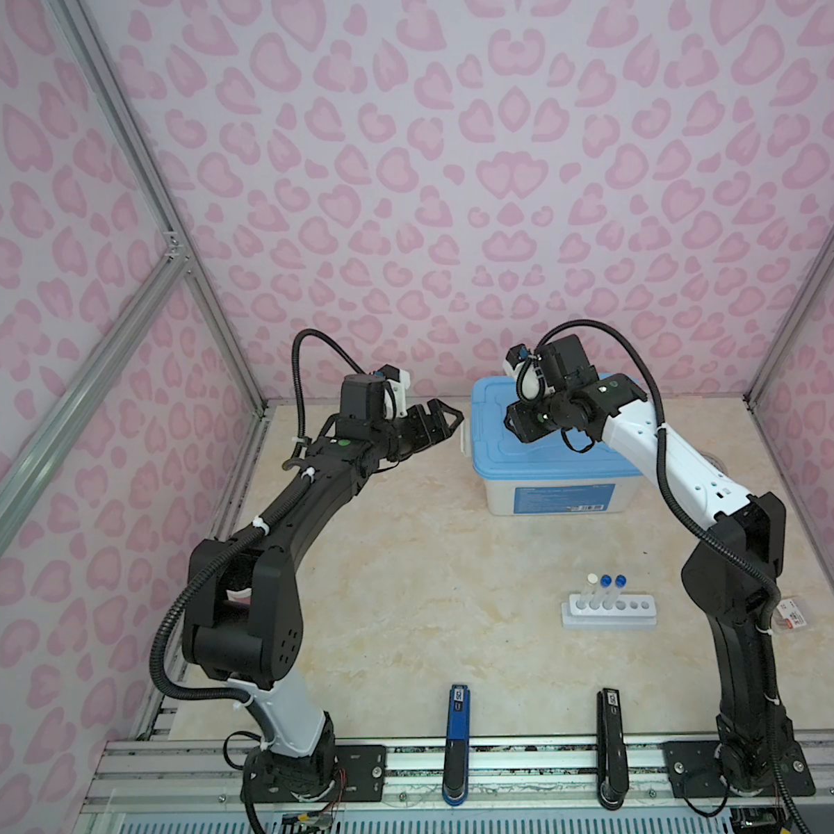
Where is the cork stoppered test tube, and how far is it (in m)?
(592, 579), 0.769 m
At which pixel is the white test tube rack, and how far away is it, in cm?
(630, 611), 85.8 cm
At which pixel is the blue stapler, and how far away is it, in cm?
(457, 741), 76.3 cm
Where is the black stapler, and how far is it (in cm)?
(612, 784), 68.9 cm
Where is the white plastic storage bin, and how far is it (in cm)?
(598, 495), 95.6 cm
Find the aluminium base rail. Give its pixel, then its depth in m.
(140, 775), 0.762 m
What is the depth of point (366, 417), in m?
0.706
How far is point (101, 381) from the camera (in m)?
0.724
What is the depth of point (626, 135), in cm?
84.5
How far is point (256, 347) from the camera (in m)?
1.150
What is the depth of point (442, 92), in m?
0.796
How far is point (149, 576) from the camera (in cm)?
88.2
